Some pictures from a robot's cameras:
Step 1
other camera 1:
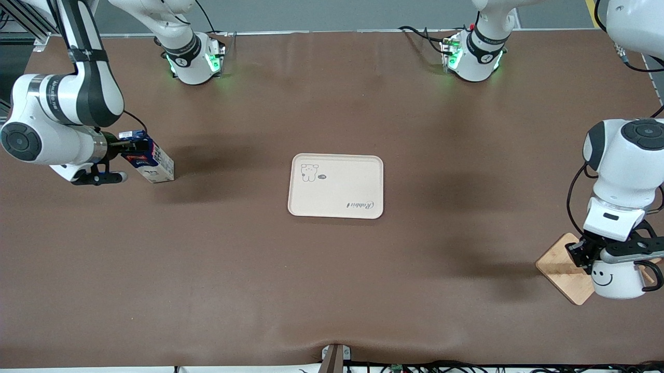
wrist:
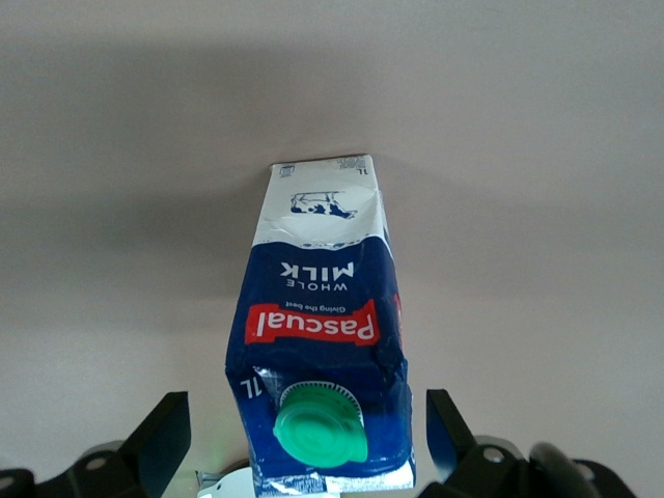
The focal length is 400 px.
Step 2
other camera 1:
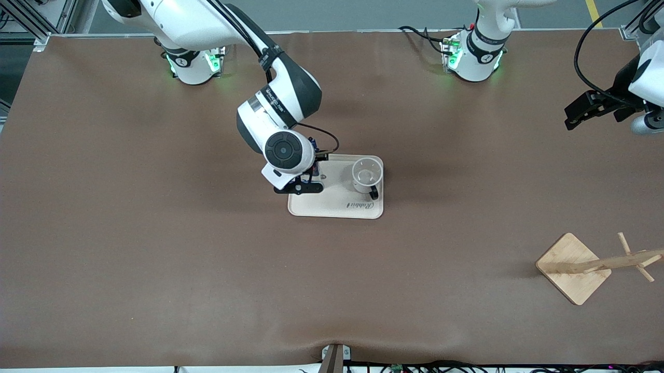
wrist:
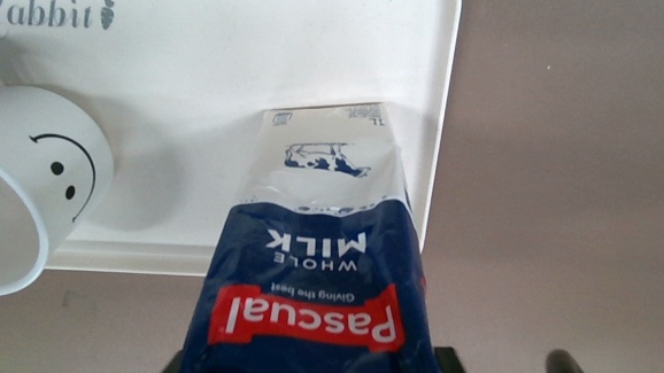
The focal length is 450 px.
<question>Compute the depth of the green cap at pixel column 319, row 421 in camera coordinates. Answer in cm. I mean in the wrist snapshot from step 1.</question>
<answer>14.1 centimetres</answer>
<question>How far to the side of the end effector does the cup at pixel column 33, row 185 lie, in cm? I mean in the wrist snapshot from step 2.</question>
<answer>13.5 centimetres to the left</answer>
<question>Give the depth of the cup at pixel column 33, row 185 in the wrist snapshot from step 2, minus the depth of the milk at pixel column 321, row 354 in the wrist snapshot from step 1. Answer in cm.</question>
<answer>5.7 centimetres</answer>
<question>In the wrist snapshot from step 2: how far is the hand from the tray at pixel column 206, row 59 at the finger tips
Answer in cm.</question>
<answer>18.1 centimetres</answer>
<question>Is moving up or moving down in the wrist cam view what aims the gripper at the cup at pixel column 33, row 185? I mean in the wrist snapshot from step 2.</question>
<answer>Up</answer>
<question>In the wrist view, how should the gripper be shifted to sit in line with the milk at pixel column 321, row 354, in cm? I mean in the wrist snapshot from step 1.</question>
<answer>0.6 centimetres to the right, 2.3 centimetres up</answer>
